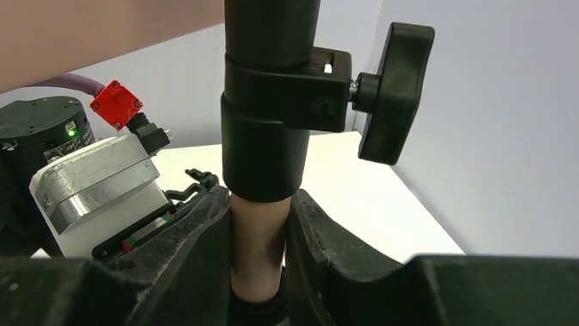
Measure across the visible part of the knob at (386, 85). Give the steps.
Physical span: about 3.6 cm
Endpoints: (370, 161), (401, 24)
Span in the image = sqrt((401 - 370)^2 + (161 - 24)^2) = 140 px
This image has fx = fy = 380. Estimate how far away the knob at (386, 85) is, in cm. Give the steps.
Depth = focal length * physical span / span in the image = 380 * 3.6 / 140 = 9.8 cm
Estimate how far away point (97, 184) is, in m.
0.156
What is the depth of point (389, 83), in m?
0.091
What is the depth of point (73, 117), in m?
0.224
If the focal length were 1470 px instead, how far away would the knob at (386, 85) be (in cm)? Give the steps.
Depth = focal length * physical span / span in the image = 1470 * 3.6 / 140 = 37.8 cm
